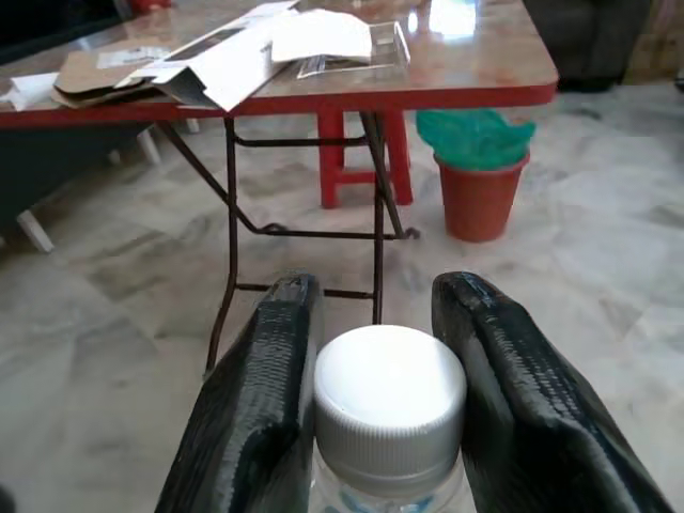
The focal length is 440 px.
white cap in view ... 1
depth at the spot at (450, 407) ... 0.070 metres
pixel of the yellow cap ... no yellow cap in this image
